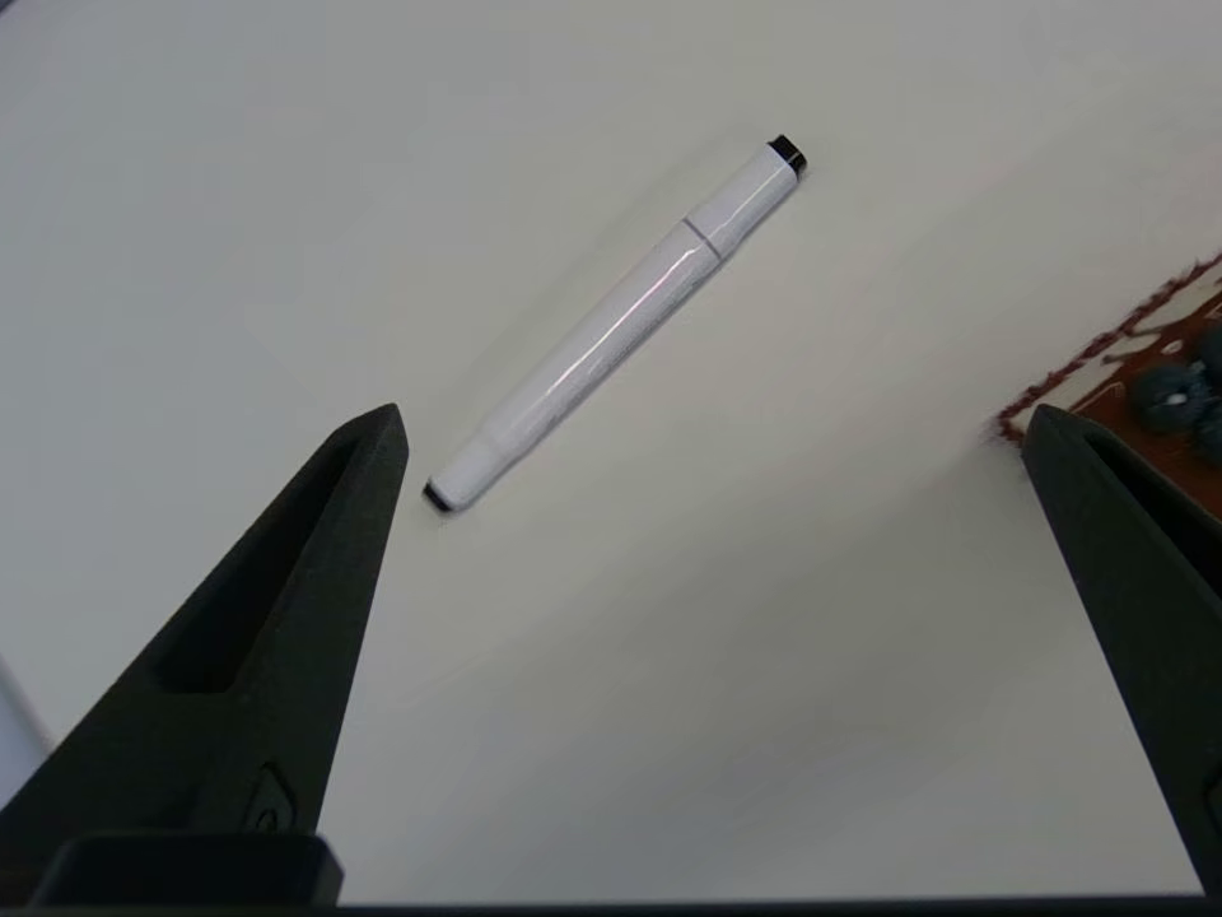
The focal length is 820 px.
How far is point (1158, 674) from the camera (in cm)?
8.9
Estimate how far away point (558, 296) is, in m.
0.26
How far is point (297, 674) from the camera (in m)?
0.08
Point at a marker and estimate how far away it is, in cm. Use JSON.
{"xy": [699, 243], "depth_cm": 24.5}
